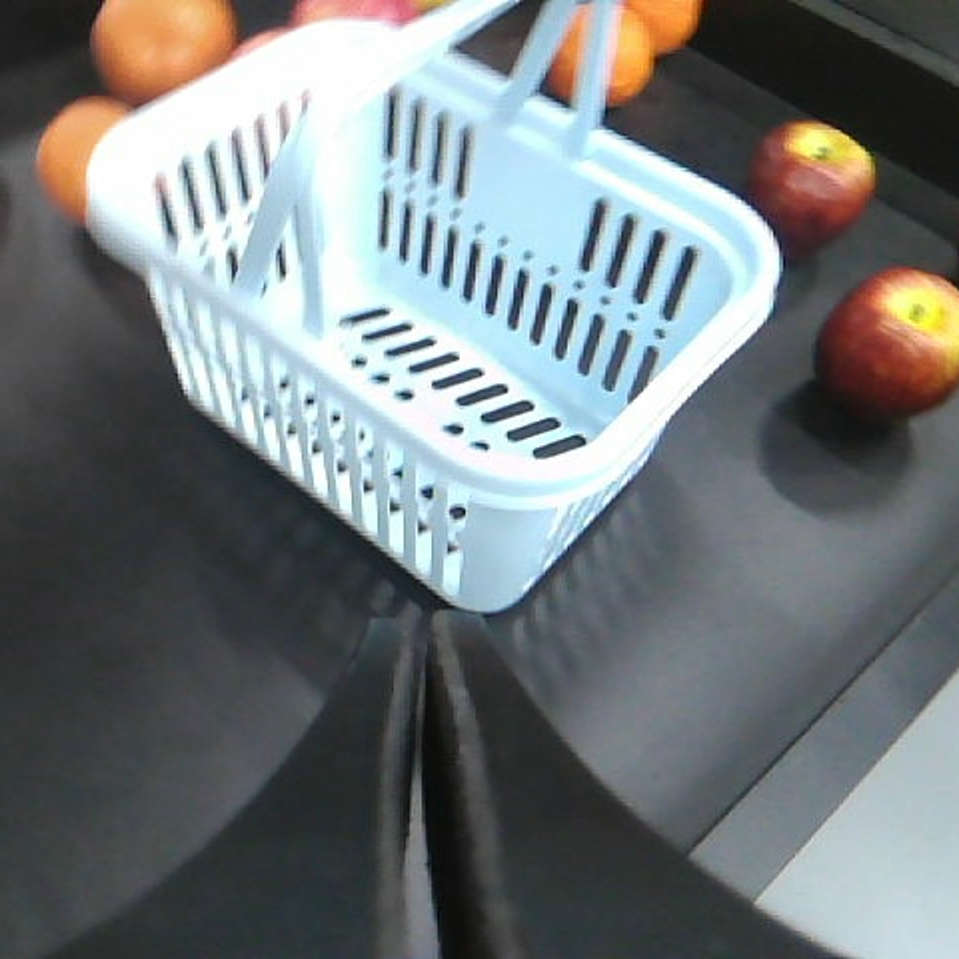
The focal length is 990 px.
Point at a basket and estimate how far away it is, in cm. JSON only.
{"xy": [436, 290], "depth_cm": 60.0}
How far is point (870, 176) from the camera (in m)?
0.613
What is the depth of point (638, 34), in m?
0.722
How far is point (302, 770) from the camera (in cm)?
8.2
